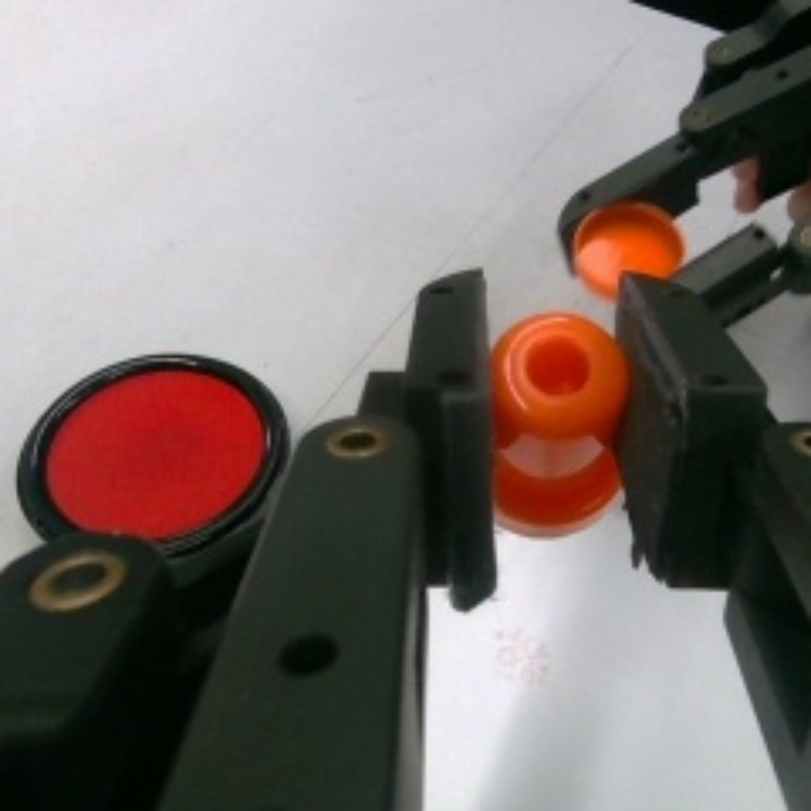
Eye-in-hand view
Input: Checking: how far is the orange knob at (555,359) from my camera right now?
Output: about 100 millimeters
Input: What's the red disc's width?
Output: about 55 millimeters
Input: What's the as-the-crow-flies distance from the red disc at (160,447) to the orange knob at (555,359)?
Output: about 142 millimeters
